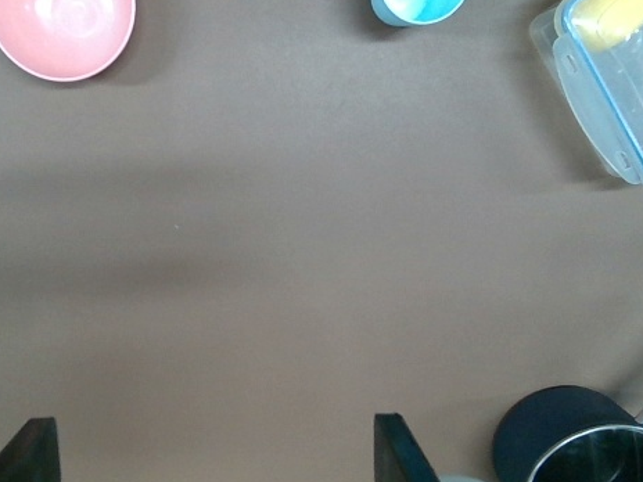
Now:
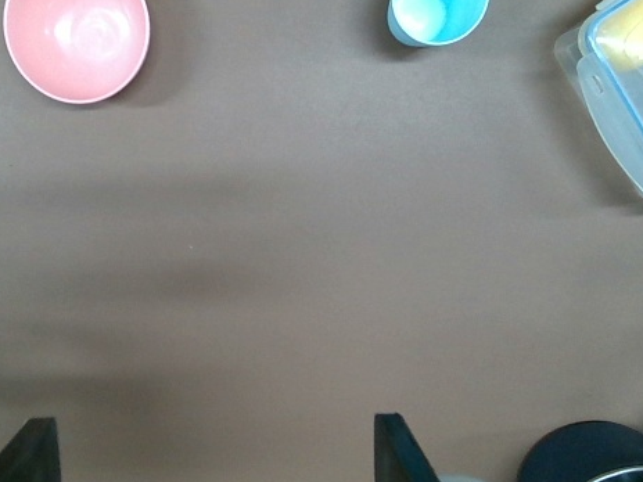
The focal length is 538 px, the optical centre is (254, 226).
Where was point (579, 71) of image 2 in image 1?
[555, 51]
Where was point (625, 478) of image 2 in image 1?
[593, 437]
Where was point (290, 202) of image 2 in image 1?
[275, 181]
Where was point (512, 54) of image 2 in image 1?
[490, 35]
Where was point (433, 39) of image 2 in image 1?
[416, 18]
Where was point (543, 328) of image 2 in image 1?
[518, 300]
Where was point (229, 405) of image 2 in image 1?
[216, 382]
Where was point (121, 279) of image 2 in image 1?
[106, 259]
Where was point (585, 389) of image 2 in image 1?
[556, 357]
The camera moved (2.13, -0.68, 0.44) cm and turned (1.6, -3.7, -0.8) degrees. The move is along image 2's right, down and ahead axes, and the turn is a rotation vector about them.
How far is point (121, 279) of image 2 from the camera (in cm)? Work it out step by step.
Same point in image 1: (106, 259)
Lens distortion: small
Corrected for the turn = (106, 259) rotated by (-1.6, 3.7, 0.8) degrees = (142, 272)
Shift in x = 142 - 121 = 21 px
Pixels from centre = 142 - 254 = -112 px
Depth = (focal length * move right - pixels from centre * move ahead) / shift = (538 * 2.13 - (-112) * 0.44) / 21 = (1145.94 - (-49.28)) / 21 = 1195.22 / 21 = 56.9 cm
